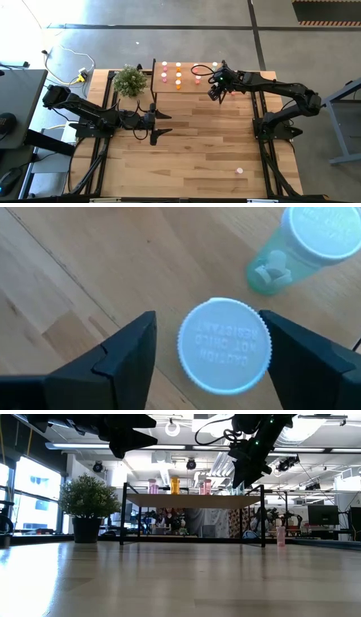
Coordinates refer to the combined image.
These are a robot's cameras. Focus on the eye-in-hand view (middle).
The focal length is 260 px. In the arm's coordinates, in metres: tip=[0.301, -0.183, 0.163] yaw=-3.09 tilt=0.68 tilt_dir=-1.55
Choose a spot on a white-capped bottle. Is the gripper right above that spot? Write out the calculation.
White-capped bottle: at (224, 347)
Where the gripper would land: (212, 320)
Gap right in the picture ≈ -0.001 m
Gap up in the picture ≈ -0.012 m
Picture right, in the arm's axes = (cos(yaw), sin(yaw)) = (cos(-3.09), sin(-3.09)) = (-0.999, -0.052)
Picture up, in the arm's axes = (-sin(yaw), cos(yaw)) = (0.052, -0.999)
Move = gap right × picture right + gap up × picture up = -0.001 × (-0.999, -0.052) + (-0.012) × (0.052, -0.999) = (0.000, 0.012) m
Goal = tip + move = (0.301, -0.183) + (0.000, 0.012) = (0.301, -0.171) m
Distance to move = √(0.000² + 0.012²) = 0.012 m
Lined up (within 0.02 m)? 0.012 < 0.02, so yes
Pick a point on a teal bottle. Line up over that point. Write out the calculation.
Teal bottle: at (319, 233)
Where the gripper would land: (212, 320)
Gap right in the picture ≈ 0.031 m
Gap up in the picture ≈ 0.023 m
Picture right, in the arm's axes = (cos(yaw), sin(yaw)) = (cos(-3.09), sin(-3.09)) = (-0.999, -0.052)
Picture up, in the arm's axes = (-sin(yaw), cos(yaw)) = (0.052, -0.999)
Move = gap right × picture right + gap up × picture up = 0.031 × (-0.999, -0.052) + 0.023 × (0.052, -0.999) = (-0.030, -0.025) m
Goal = tip + move = (0.301, -0.183) + (-0.030, -0.025) = (0.271, -0.208) m
Distance to move = √((-0.030)² + (-0.025)²) = 0.039 m
Lined up already (within 0.02 m)? 0.039 ≥ 0.02, so no
